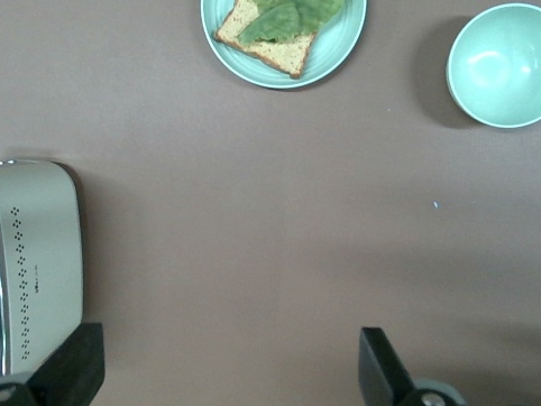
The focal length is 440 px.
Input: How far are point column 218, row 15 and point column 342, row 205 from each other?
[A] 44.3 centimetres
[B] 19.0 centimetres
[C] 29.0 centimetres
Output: C
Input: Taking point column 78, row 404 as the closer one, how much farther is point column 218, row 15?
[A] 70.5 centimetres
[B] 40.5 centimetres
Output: B
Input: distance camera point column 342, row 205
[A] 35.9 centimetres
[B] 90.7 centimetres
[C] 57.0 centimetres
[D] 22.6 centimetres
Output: C
